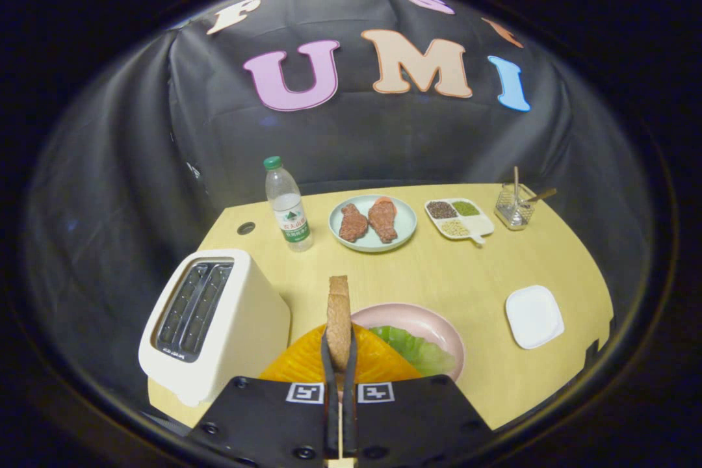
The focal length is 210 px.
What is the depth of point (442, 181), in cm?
73.5
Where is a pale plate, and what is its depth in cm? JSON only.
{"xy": [368, 242], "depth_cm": 47.5}
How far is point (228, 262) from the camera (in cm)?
24.6
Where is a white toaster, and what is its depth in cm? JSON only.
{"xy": [215, 337], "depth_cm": 15.7}
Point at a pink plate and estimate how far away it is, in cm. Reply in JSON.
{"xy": [408, 317], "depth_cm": 31.4}
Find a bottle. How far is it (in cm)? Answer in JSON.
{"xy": [281, 187], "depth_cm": 37.4}
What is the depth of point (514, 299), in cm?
29.3
